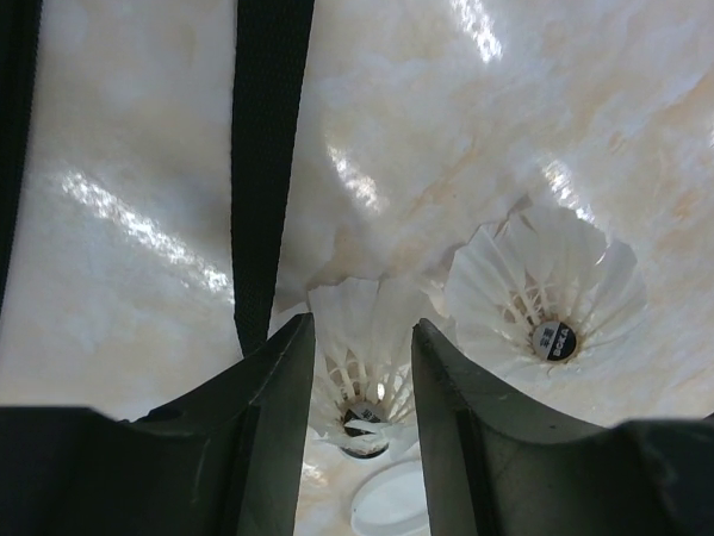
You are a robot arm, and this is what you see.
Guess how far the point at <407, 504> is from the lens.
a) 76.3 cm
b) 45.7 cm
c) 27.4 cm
c

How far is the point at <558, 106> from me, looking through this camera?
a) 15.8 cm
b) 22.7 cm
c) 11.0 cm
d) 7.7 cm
a

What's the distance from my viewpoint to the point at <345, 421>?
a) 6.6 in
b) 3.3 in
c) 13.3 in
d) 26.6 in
a

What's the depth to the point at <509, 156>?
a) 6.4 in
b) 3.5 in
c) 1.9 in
a

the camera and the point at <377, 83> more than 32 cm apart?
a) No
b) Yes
a

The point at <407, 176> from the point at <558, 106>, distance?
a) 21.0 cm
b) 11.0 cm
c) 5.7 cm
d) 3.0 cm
c

